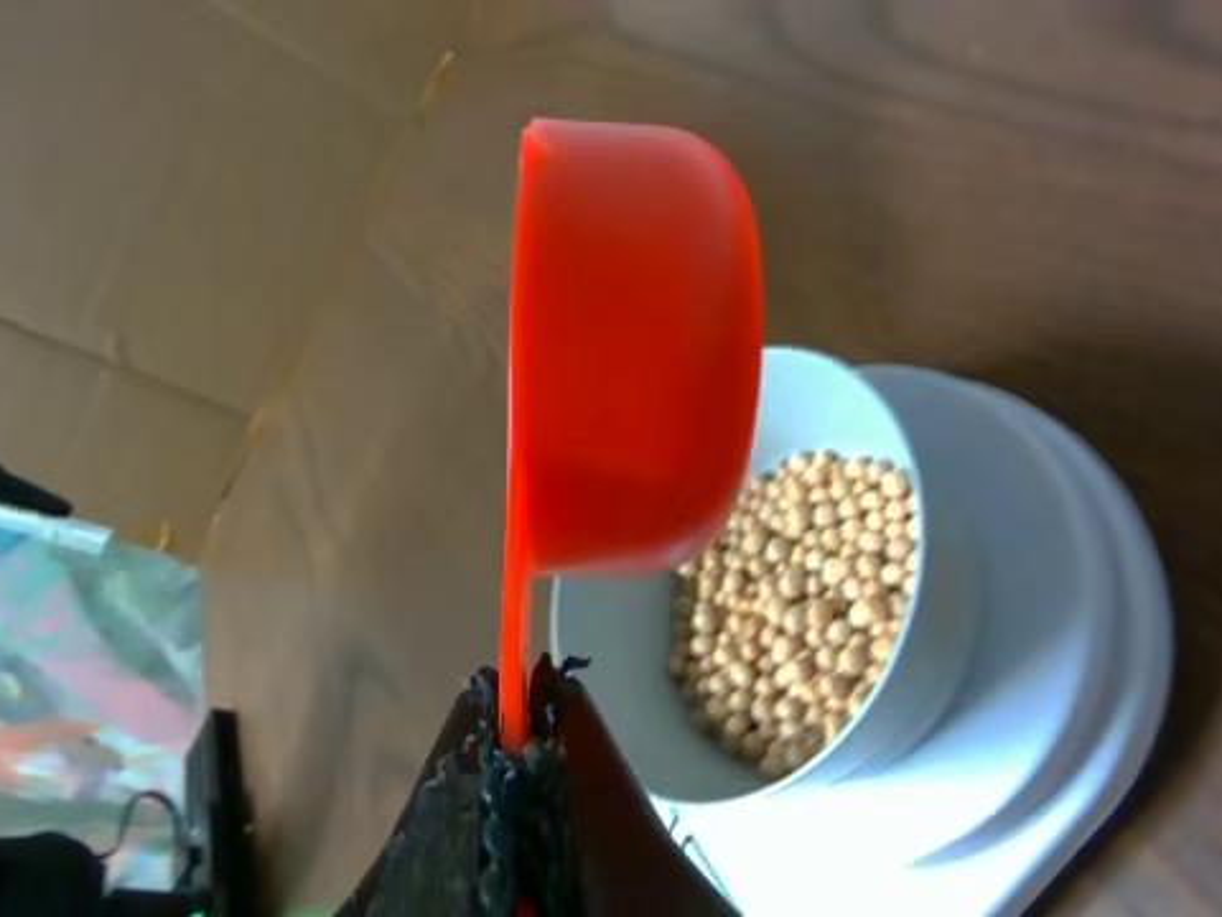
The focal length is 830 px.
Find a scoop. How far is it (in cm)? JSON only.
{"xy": [635, 368], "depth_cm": 9.3}
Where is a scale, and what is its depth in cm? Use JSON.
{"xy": [945, 836], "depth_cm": 18.8}
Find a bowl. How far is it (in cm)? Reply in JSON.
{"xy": [821, 411], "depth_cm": 22.2}
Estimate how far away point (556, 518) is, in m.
0.10
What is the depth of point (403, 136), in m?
0.91
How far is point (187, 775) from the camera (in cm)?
67.9
